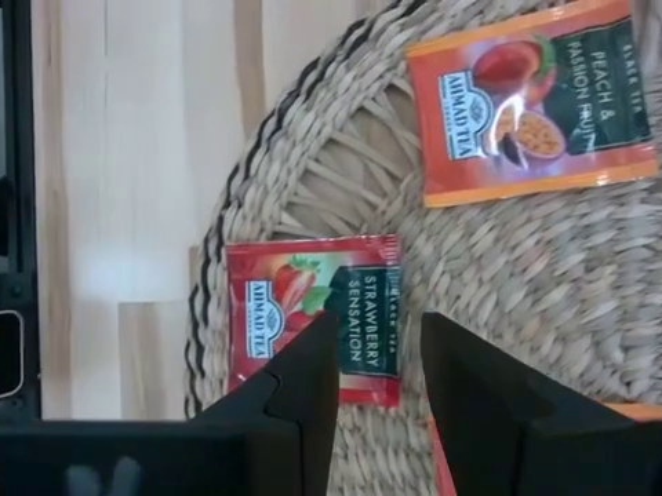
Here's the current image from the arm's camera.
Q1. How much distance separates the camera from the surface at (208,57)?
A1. about 8.2 inches

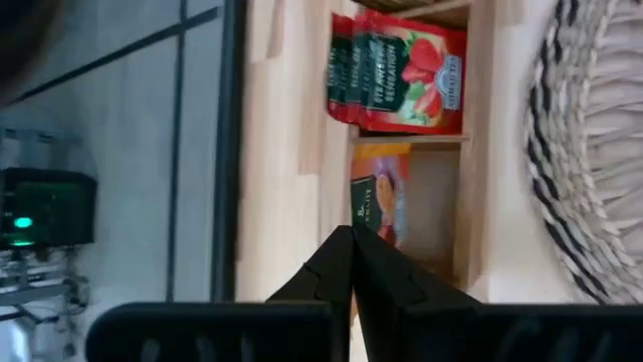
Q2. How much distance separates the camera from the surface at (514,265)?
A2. about 7.8 inches

